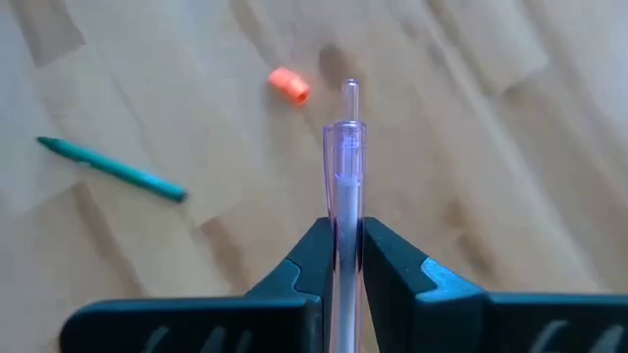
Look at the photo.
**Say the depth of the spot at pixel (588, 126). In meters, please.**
roughly 0.180 m

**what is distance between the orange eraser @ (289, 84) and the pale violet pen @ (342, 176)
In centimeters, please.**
roughly 9.3 cm

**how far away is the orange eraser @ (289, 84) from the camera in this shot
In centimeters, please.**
roughly 17.8 cm

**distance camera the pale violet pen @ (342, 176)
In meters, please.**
roughly 0.104 m

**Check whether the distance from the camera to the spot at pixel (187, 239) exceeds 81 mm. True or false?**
true

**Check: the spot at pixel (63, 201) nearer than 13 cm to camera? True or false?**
false

